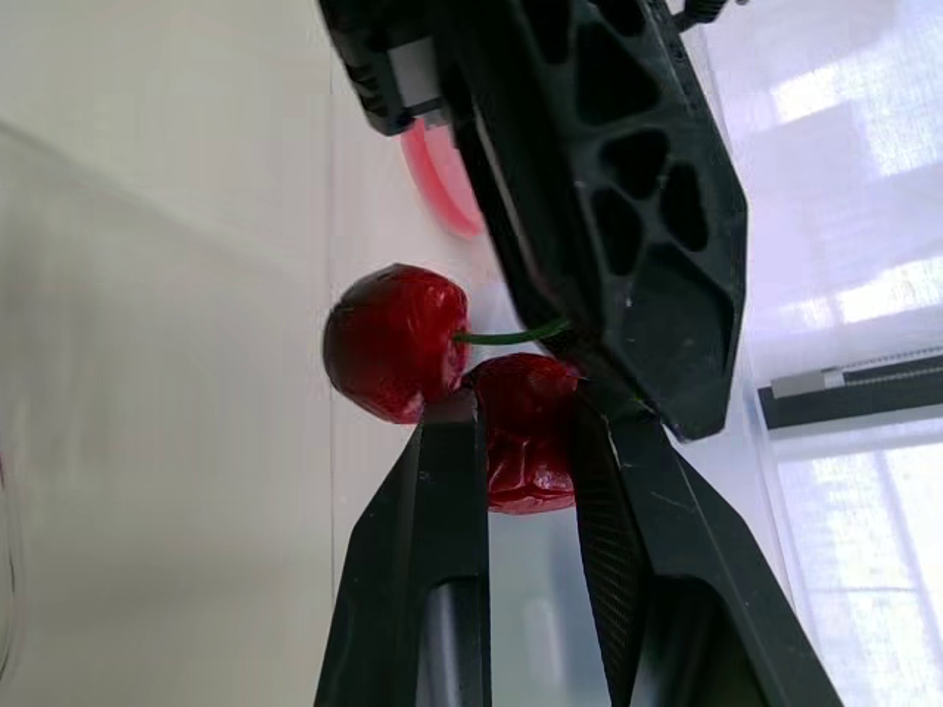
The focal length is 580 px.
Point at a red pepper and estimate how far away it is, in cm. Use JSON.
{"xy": [394, 360], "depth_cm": 10.3}
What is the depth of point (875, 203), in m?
0.68
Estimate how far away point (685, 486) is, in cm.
6.5
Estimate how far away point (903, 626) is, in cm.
58.9
